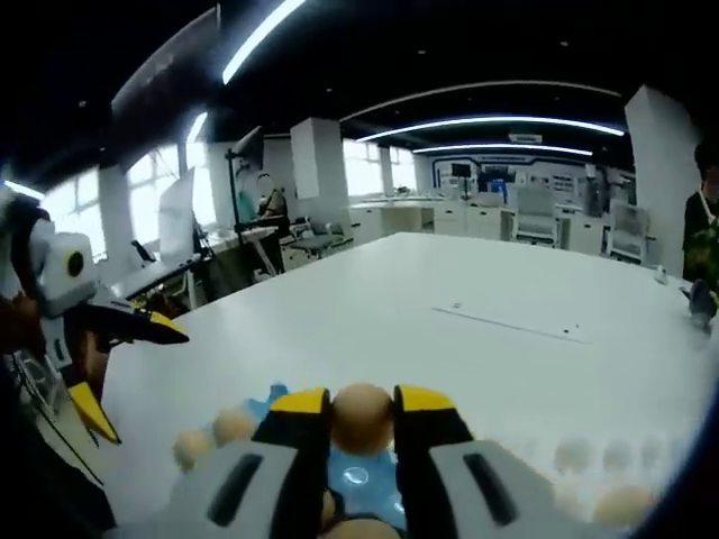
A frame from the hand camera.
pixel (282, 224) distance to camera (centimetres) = 241
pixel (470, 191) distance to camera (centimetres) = 515
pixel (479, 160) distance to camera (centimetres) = 556
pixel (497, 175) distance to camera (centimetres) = 432
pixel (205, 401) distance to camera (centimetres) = 22
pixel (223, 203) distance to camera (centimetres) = 367
